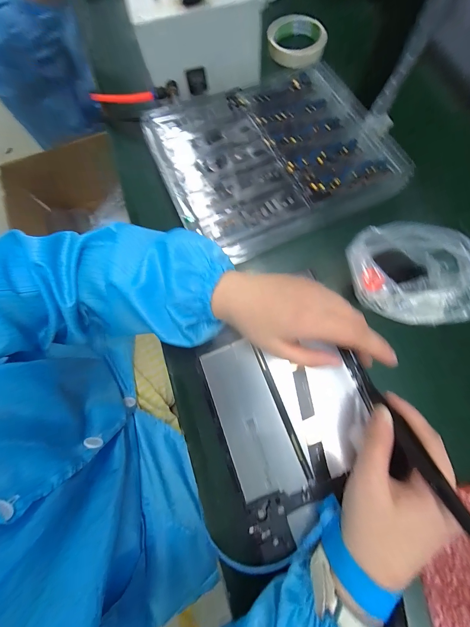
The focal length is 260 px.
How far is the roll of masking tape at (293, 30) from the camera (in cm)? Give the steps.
Edge pixels: (267, 40), (327, 40)
Real span ~ 9.8 cm
Apparent span = 327 - 267 = 60 px
Distance = focal length * real span / apparent span = 260 * 9.8 / 60 = 42.5 cm
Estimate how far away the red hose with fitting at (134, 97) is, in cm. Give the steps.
Edge pixels: (94, 101), (178, 87)
Real span ~ 12.8 cm
Apparent span = sqrt((178 - 94)**2 + (101 - 87)**2) = 85 px
Distance = focal length * real span / apparent span = 260 * 12.8 / 85 = 39.2 cm
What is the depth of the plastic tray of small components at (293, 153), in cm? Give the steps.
Edge pixels: (174, 207), (386, 115)
Real span ~ 29.8 cm
Apparent span = sqrt((386 - 174)**2 + (207 - 115)**2) = 231 px
Distance = focal length * real span / apparent span = 260 * 29.8 / 231 = 33.5 cm
